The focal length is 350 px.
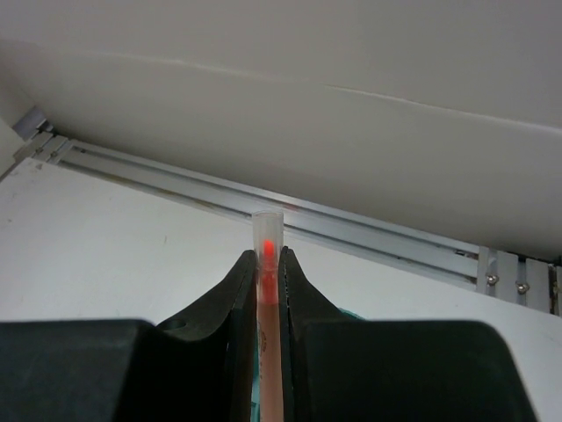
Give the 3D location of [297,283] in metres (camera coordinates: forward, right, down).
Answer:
(0.104, 0.004, 0.021)

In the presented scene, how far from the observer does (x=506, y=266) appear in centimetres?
37.1

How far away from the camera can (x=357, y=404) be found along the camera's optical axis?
0.029 metres

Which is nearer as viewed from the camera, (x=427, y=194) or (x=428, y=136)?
(x=428, y=136)

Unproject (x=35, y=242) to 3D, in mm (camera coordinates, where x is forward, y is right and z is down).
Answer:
(408, -294, 34)

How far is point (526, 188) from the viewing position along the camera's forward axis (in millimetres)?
320

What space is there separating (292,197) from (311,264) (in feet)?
0.343

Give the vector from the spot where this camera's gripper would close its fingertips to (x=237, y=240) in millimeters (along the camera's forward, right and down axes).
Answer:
(243, -46, 11)

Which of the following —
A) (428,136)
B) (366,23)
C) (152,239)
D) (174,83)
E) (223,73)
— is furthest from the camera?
(152,239)

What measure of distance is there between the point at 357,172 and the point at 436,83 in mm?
131

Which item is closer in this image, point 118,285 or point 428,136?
point 428,136

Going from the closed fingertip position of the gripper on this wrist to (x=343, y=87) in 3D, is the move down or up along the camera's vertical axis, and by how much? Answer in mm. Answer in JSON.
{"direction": "up", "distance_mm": 130}

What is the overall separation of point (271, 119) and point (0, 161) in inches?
15.84

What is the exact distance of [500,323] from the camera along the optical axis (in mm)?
322

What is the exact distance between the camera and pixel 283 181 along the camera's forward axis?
17.41 inches

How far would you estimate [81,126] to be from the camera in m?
0.513

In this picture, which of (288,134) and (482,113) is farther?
(288,134)

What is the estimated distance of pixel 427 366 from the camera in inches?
1.22

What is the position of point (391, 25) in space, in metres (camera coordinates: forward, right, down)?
(0.247, 0.078, -0.135)

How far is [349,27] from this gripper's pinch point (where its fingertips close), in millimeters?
200

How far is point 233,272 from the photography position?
11.6cm

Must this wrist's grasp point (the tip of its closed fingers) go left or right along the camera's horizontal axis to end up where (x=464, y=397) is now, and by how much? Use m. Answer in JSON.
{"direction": "right", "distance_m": 0.021}

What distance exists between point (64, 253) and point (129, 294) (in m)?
0.104

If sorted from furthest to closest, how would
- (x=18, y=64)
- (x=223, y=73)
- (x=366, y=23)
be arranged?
(x=18, y=64) → (x=223, y=73) → (x=366, y=23)

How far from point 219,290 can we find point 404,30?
9.35 inches

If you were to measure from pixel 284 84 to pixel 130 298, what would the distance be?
0.267m

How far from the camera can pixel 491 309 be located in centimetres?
33.1
